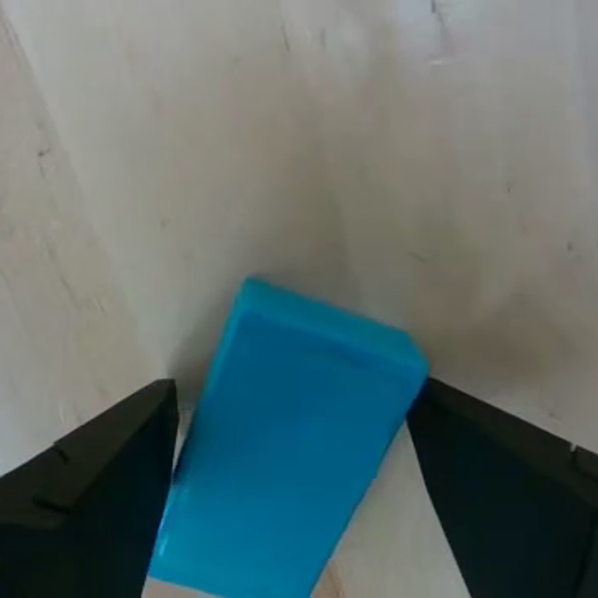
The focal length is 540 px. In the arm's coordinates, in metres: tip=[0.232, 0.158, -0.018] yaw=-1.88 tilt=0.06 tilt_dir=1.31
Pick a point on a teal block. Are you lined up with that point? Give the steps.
Teal block: at (286, 439)
Spot straight below the gripper: (298, 397)
Offset right in the image ~ -0.003 m
Offset up in the image ~ 0.004 m
Image right, in the arm's axes = (cos(yaw), sin(yaw)) = (cos(-1.88), sin(-1.88)) = (-0.304, -0.953)
Image up, in the arm's axes = (-sin(yaw), cos(yaw)) = (0.953, -0.304)
Move = offset right * image right + offset up * image up = -0.003 * (-0.304, -0.953) + 0.004 * (0.953, -0.304) = (0.005, 0.002) m
Goal = tip + move = (0.232, 0.158) + (0.005, 0.002) = (0.237, 0.160) m
Distance to move = sqrt(0.005**2 + 0.002**2) = 0.005 m
Lined up (within 0.02 m)? 0.005 < 0.02, so yes
